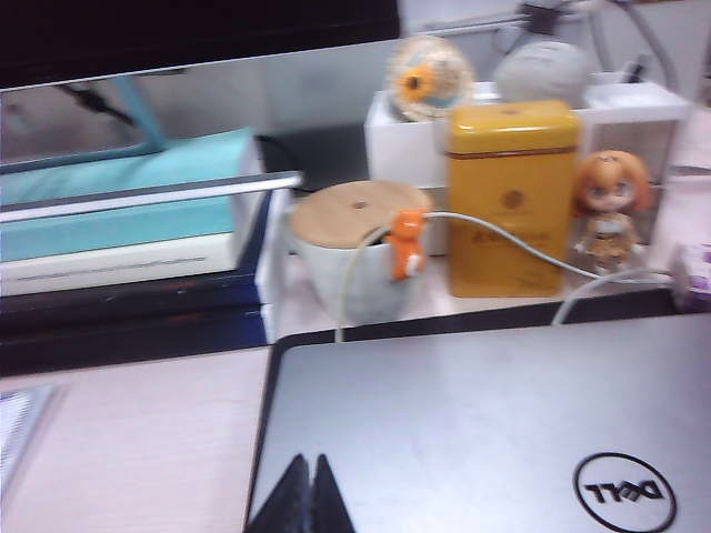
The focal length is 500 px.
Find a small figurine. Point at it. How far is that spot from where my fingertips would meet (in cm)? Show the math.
Where the fingertips would meet: at (314, 461), depth ≈ 9.6 cm
Small figurine: at (613, 177), depth ≈ 35.4 cm
Forward = object depth - fingertip depth = 35.4 - 9.6 = 25.8 cm
Right of the fingertips ≈ 18.4 cm
Down from the fingertips ≈ -9.8 cm
Straight-line distance = √(forward² + right² + down²) = √(25.8² + 18.4² + (-9.8)²) = 33.2 cm
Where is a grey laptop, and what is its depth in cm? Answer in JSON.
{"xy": [567, 428], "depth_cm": 25.0}
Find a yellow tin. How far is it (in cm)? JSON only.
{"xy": [512, 150], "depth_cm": 33.4}
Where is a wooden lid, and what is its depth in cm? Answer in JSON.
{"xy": [337, 217], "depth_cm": 36.2}
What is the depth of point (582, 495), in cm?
22.0
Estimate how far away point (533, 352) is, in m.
0.30
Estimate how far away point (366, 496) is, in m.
0.23
